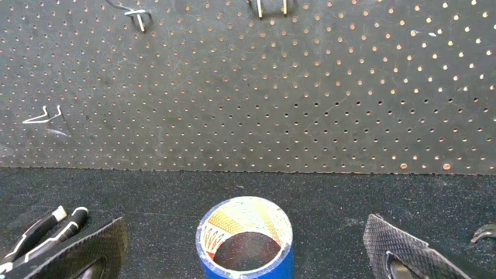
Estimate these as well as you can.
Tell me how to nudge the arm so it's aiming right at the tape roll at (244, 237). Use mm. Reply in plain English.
That's 5mm left and 155mm down.
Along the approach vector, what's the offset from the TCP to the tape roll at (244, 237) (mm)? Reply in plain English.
About 126mm.
